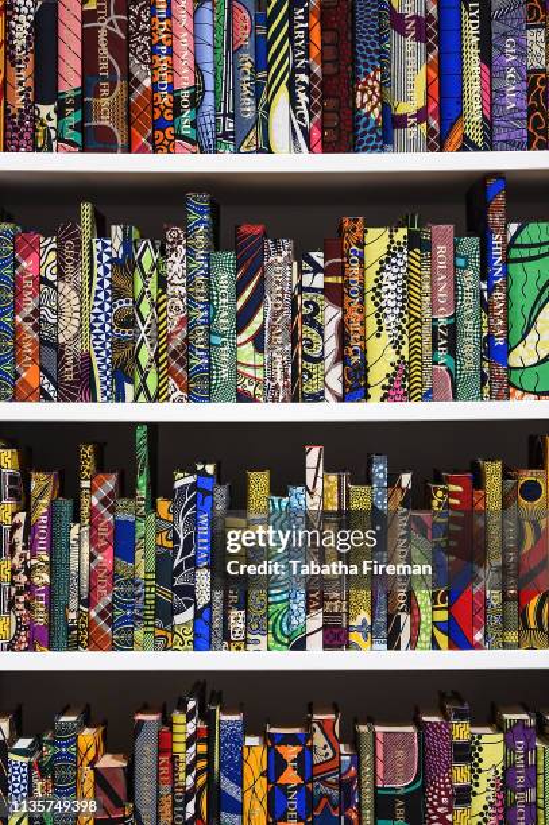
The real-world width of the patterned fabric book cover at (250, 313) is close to 4 cm.
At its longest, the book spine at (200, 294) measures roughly 28 cm.
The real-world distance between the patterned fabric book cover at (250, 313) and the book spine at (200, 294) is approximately 7 cm.
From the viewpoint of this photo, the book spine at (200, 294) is 163 cm away.
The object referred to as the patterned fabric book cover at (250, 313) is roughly 24 cm long.
